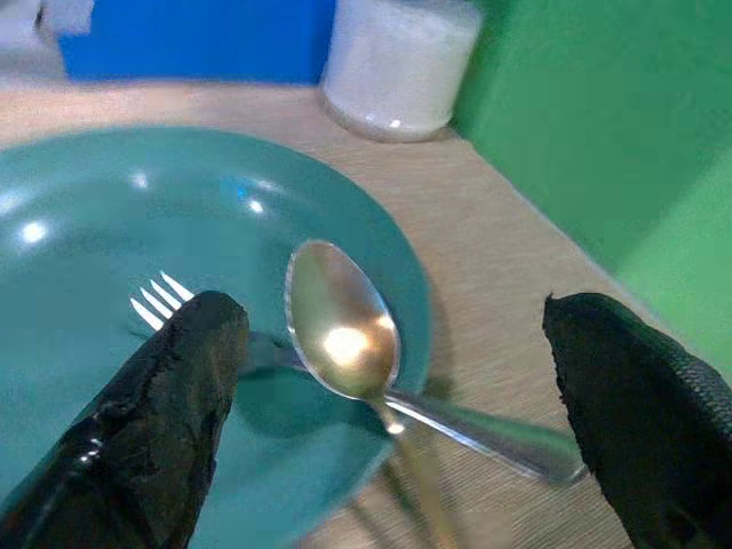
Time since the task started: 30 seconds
Tell me how far it is between the fork at (152, 315) and the spoon at (343, 336). Report lengths in inches. Reply in plain English.
Answer: Estimated: 3.5in.
please estimate depth for the spoon at (343, 336)
Report lengths in inches. Reply in plain English.
Answer: 6.6in, roughly.
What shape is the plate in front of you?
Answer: Round
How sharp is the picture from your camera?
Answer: The picture is somewhat soft and blurry, especially toward the background.
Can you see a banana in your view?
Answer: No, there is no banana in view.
quick q: the fork at (152, 315) under 19in from the cam? Answer yes or no.
Answer: Yes.
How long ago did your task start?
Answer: 30 seconds ago
Between the point at (246, 200) and the point at (530, 25), what's closest to the camera? Reply in plain English.
Answer: The point at (246, 200) is closer to the camera.
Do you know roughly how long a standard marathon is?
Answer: A standard marathon is about 42.2 kilometres long.
